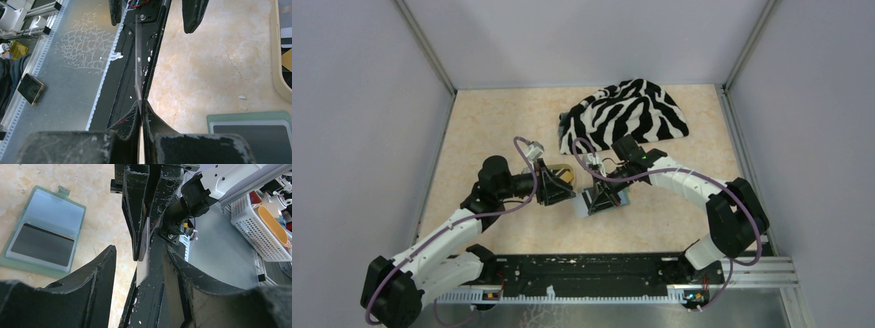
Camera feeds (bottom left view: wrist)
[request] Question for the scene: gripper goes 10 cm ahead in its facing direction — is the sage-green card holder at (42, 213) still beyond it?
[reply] Yes.
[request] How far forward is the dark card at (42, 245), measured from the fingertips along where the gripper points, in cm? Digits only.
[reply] 8.7
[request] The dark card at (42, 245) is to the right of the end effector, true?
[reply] No.
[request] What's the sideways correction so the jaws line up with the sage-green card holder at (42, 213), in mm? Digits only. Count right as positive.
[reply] -170
